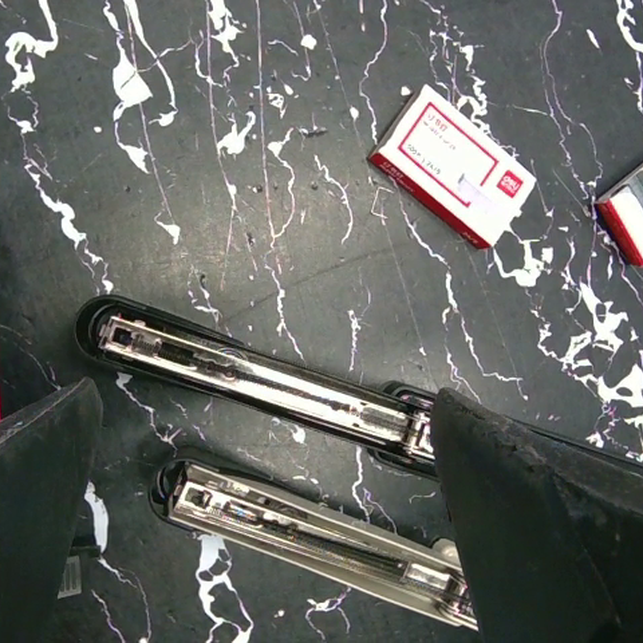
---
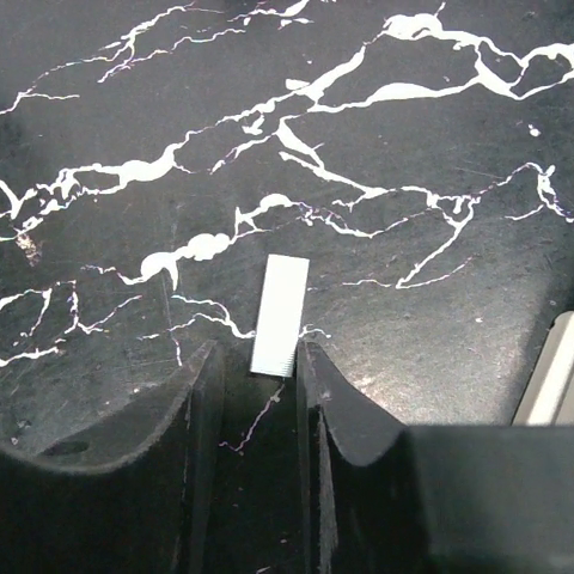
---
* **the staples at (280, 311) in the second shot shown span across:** 1.3cm
